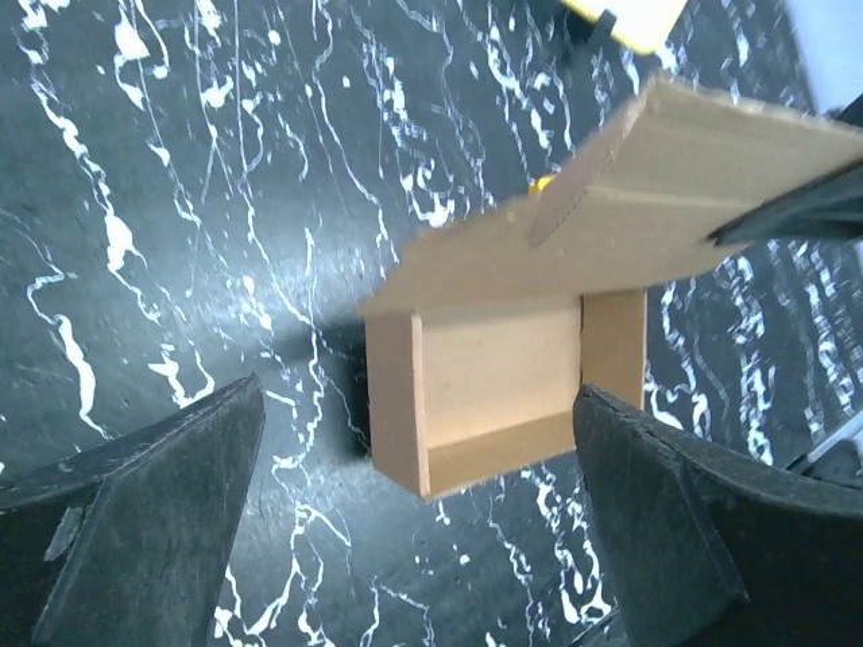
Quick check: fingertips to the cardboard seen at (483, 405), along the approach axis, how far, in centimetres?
9.9 centimetres
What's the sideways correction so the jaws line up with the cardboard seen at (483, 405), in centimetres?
4.0 centimetres right
